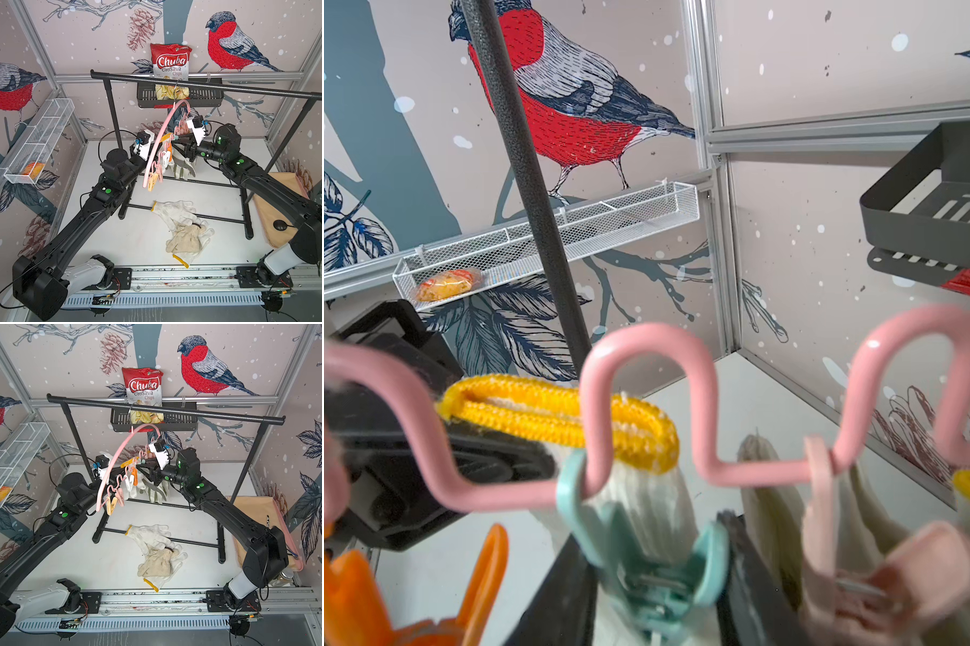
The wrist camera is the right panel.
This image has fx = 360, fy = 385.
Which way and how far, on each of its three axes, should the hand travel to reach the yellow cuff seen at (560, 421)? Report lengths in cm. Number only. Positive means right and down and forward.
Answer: [-2.6, -2.0, 1.5]
